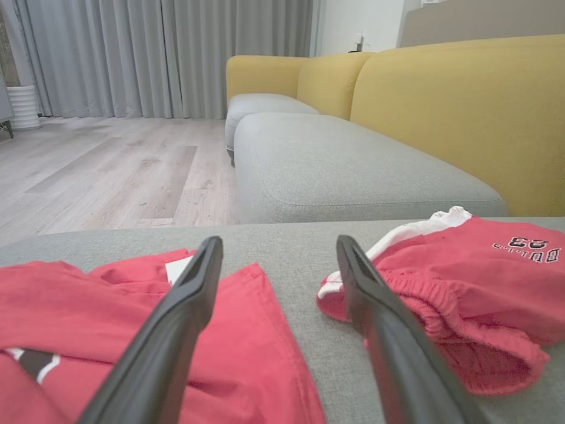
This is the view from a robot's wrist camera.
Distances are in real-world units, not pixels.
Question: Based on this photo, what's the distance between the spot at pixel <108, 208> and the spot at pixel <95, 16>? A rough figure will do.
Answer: 277 centimeters.

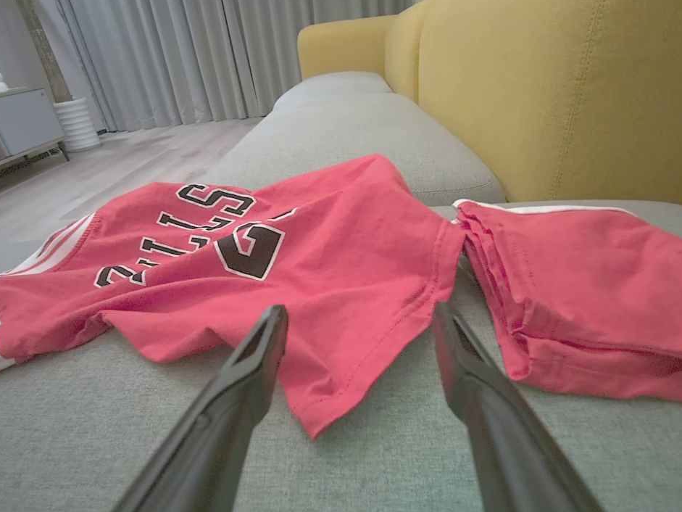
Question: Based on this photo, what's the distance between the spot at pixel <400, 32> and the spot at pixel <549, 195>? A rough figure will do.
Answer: 161 centimeters.

